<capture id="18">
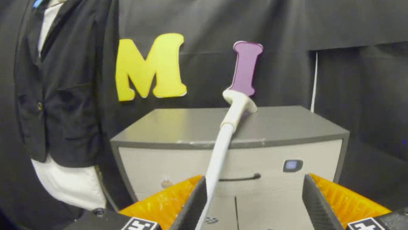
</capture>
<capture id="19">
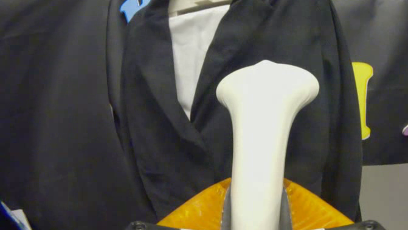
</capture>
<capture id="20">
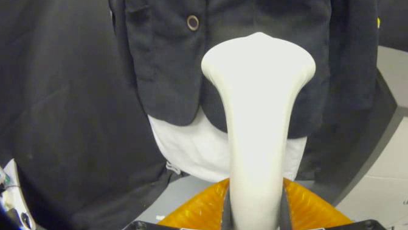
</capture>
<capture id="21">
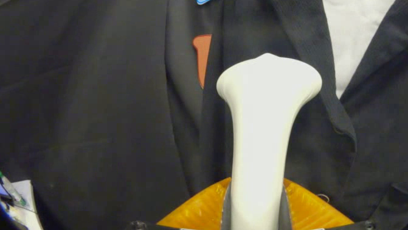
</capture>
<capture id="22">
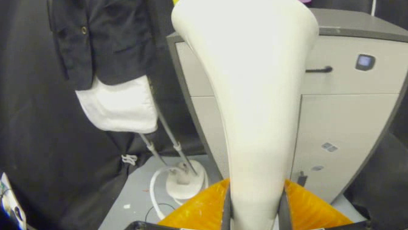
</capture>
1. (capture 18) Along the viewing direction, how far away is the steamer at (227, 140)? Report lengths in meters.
0.347 metres.
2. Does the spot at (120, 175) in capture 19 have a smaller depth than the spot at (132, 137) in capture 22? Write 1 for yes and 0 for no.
1
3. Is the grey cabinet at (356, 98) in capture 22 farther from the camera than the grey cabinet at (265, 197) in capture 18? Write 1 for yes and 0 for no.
0
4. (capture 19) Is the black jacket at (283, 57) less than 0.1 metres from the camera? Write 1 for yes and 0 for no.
0
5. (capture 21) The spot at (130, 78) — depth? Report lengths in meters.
0.756 metres.
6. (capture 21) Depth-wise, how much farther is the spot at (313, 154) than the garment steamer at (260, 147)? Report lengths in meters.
0.084 metres.
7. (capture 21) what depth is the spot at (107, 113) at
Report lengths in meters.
0.734 metres.
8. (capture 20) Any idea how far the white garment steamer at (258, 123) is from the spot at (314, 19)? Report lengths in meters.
0.169 metres.
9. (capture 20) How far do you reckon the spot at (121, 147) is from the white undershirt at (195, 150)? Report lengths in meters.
0.910 metres.
